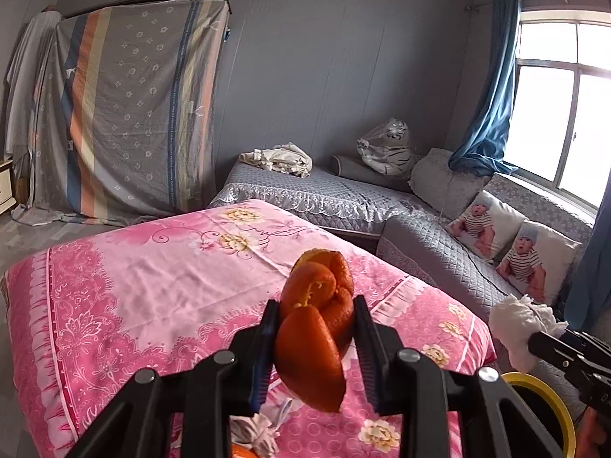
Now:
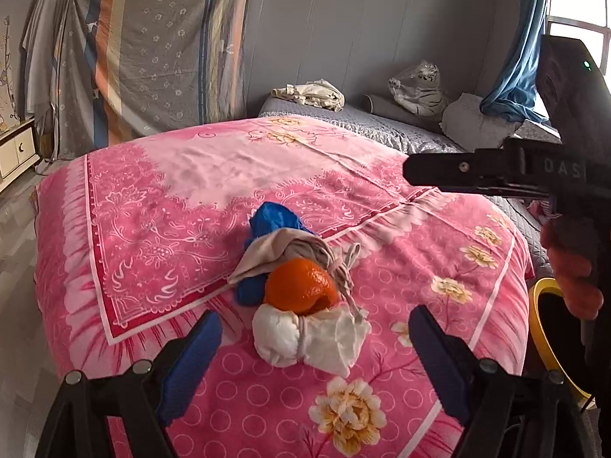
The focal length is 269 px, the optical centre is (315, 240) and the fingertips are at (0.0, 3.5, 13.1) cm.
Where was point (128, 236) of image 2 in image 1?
[89, 379]
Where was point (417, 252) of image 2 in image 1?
[352, 395]
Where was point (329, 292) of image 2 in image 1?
out of view
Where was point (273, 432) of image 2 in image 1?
out of view
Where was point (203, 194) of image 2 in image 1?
[151, 332]
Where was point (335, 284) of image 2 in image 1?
[259, 456]
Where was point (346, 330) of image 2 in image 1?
out of view
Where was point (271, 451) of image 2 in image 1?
out of view
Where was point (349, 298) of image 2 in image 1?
out of view
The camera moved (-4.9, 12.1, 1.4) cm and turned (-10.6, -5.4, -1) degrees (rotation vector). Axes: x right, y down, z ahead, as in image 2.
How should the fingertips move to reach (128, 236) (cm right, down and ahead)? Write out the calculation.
Match in image 1: (89, 379)
Lens distortion: too large to triangulate
Depth ~ 23.2 cm
Right of the camera ~ -19.7 cm
Down from the camera ~ -0.4 cm
From the fingertips = (right, down, depth) - fingertips = (-19.7, -0.4, 23.2) - (0.0, 3.5, 13.1) = (-19.7, -3.9, 10.1) cm
Between the fingers? no
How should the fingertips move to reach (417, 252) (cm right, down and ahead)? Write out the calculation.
Match in image 1: (352, 395)
Lens distortion: too large to triangulate
Depth ~ 29.6 cm
Right of the camera ~ 11.8 cm
Down from the camera ~ 1.4 cm
From the fingertips = (right, down, depth) - fingertips = (11.8, 1.4, 29.6) - (0.0, 3.5, 13.1) = (11.8, -2.1, 16.5) cm
Between the fingers? no
